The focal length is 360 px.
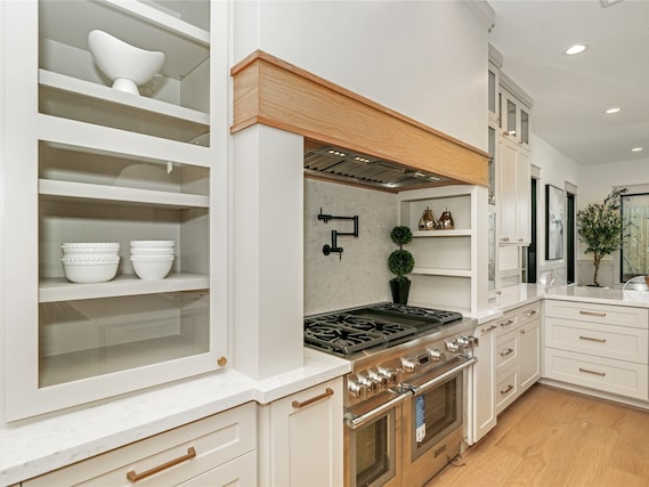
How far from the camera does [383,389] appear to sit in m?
1.64

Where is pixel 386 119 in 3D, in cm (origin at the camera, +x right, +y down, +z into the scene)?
(30, -60, 176)

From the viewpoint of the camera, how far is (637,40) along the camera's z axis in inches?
114

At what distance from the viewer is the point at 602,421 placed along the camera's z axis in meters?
2.89

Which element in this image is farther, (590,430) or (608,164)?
(608,164)

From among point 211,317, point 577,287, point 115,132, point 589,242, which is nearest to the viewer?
point 115,132

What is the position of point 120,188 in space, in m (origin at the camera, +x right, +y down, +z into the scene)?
(-0.65, -0.17, 1.13)

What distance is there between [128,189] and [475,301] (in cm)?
214

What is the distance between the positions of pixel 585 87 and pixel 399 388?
12.3 feet

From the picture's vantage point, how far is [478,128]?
252cm

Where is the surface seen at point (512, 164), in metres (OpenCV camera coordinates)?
(1.83, -0.77, 3.58)

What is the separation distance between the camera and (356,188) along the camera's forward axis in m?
2.43

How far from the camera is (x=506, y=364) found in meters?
2.84

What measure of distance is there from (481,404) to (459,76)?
212 centimetres

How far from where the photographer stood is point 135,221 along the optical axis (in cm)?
127

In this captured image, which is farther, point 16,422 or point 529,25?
point 529,25

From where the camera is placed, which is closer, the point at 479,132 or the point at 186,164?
the point at 186,164

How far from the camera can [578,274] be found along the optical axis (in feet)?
22.9

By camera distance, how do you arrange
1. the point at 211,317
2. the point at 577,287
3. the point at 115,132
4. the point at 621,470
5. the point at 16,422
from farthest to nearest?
the point at 577,287 > the point at 621,470 > the point at 211,317 > the point at 115,132 > the point at 16,422

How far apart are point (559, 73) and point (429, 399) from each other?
3255mm

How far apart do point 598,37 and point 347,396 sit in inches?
130

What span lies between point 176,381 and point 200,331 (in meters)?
0.18

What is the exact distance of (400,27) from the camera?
1.86m
